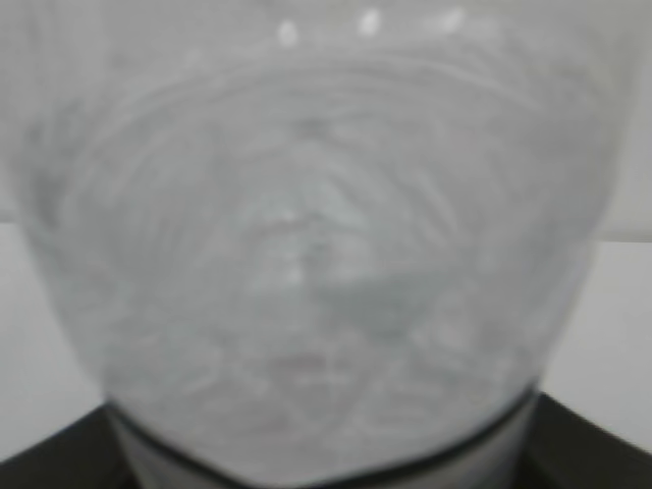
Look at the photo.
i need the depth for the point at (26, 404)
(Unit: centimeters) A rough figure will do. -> 32
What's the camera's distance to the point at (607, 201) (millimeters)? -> 412
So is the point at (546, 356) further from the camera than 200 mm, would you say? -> yes
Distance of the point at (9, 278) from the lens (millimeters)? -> 447
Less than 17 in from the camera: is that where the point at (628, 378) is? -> yes
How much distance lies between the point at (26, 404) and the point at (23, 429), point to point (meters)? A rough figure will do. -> 0.02
